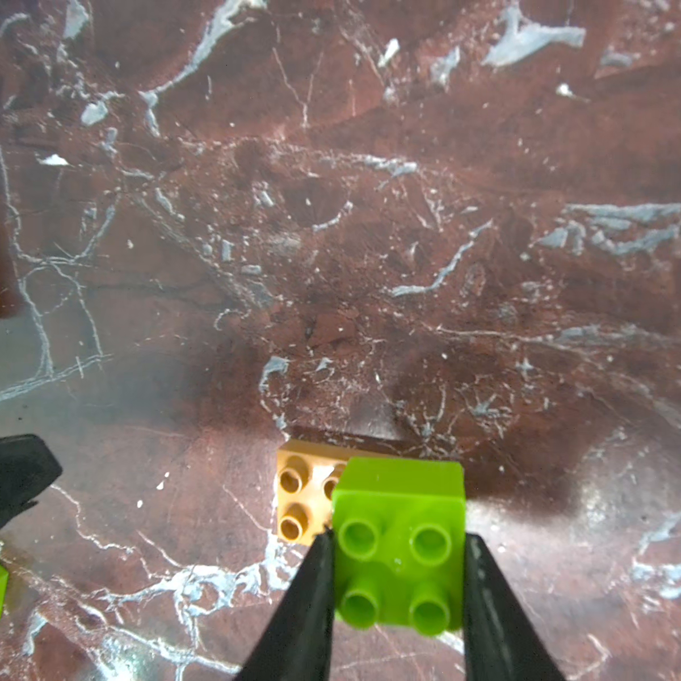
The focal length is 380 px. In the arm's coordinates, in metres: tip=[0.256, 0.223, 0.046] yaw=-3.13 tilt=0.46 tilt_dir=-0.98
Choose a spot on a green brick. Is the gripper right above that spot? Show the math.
Green brick: at (400, 494)
Spot straight below the gripper: (398, 552)
Gap right in the image ≈ 0.002 m
Gap up in the image ≈ 0.017 m
Image right, in the arm's axes = (cos(yaw), sin(yaw)) = (cos(-3.13), sin(-3.13)) = (-1.000, -0.012)
Image up, in the arm's axes = (-sin(yaw), cos(yaw)) = (0.012, -1.000)
Move = gap right × image right + gap up × image up = 0.002 × (-1.000, -0.012) + 0.017 × (0.012, -1.000) = (-0.002, -0.017) m
New position = tip + move = (0.256, 0.223) + (-0.002, -0.017) = (0.254, 0.206) m
Distance to move = √((-0.002)² + (-0.017)²) = 0.017 m
Lined up (within 0.02 m)? 0.017 < 0.02, so yes
